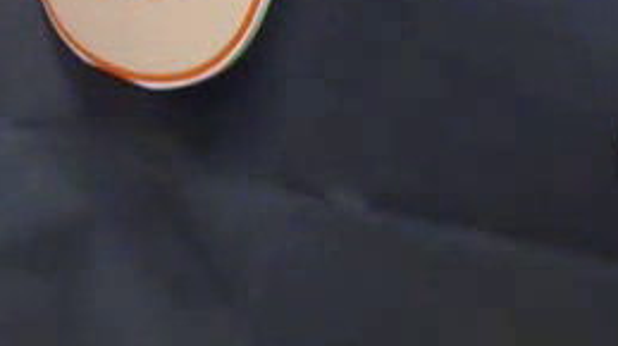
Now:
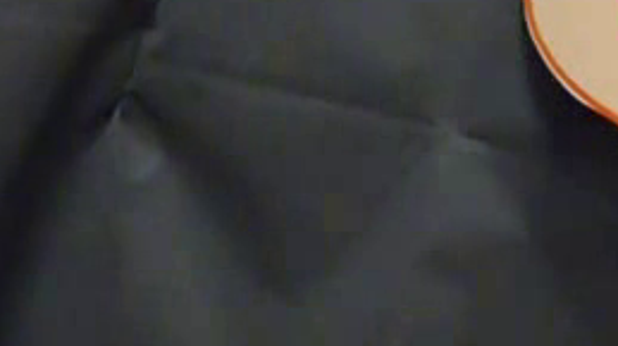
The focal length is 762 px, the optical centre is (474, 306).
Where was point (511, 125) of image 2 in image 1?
[51, 104]
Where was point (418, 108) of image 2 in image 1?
out of view
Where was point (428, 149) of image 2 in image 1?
out of view
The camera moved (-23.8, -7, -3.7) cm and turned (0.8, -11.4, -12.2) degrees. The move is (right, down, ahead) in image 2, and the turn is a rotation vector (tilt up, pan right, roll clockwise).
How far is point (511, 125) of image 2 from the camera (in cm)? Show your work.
Same point in image 1: (51, 104)
Lens distortion: too large to triangulate
Depth ~ 62.9 cm
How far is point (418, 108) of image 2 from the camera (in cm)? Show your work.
Same point in image 1: out of view, so can't triangulate
Depth ~ 63.5 cm
